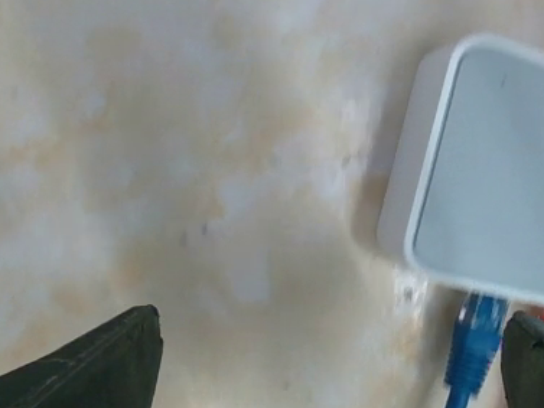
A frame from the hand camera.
**Question:** Need depth of the spot at pixel (x=93, y=290) from the camera.
**Answer:** The photo places the spot at pixel (x=93, y=290) at a depth of 17.8 cm.

**Question:** What's the length of the vector from the spot at pixel (x=257, y=42) to the spot at pixel (x=482, y=55)?
**Answer:** From the spot at pixel (x=257, y=42) to the spot at pixel (x=482, y=55) it is 6.3 cm.

**Question:** Check: the spot at pixel (x=452, y=257) nearer than 10 cm to camera? Reply YES or NO.
**Answer:** NO

**Question:** What is the true 3D distance from the spot at pixel (x=394, y=39) to the spot at pixel (x=93, y=290)?
**Answer:** In the real scene, the spot at pixel (x=394, y=39) and the spot at pixel (x=93, y=290) are separated by 11.4 cm, point to point.

**Question:** What distance separates the spot at pixel (x=482, y=55) from the camera?
**Answer:** The distance between the lens and the spot at pixel (x=482, y=55) is 17.1 cm.

**Question:** Give the depth of the spot at pixel (x=142, y=118) relative to the camera.
**Answer:** From where the picture was taken, the spot at pixel (x=142, y=118) is about 17.6 cm away.

**Question:** Where along the depth axis is the spot at pixel (x=394, y=39), counting from the camera?
**Answer:** From where the picture was taken, the spot at pixel (x=394, y=39) is about 18.8 cm away.

**Question:** Tell me the distance from the camera to the spot at pixel (x=257, y=42).
**Answer:** From the lens, the spot at pixel (x=257, y=42) is about 18.0 cm away.

